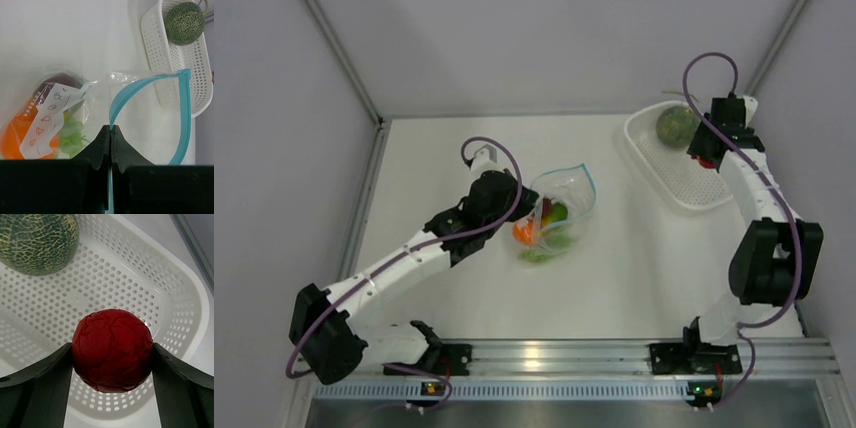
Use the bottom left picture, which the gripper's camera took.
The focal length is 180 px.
How much extra depth does the point at (x=15, y=314) have over the grey-green melon at (x=28, y=238)? Round it.
Answer: 0.11 metres
Tell me if the red ball at (x=112, y=348) is beyond 0.05 metres from the camera. Yes or no?
Answer: yes
Which is nearest the camera out of the point at (x=204, y=294) and the white perforated basket at (x=171, y=302)?
Answer: the point at (x=204, y=294)
Give me the range from the camera to the point at (x=113, y=319). Round it.
Answer: 0.12 metres
Is the point at (x=60, y=417) nearer the camera than the point at (x=162, y=310), or is it the reverse?
Answer: the point at (x=60, y=417)
Which of these two is further from the camera: the point at (x=45, y=394), the point at (x=211, y=320)?
Answer: the point at (x=211, y=320)
What's the as-the-crow-flies distance from the grey-green melon at (x=28, y=238) to the white perforated basket at (x=171, y=302)? Round it.
Answer: 0.22 metres
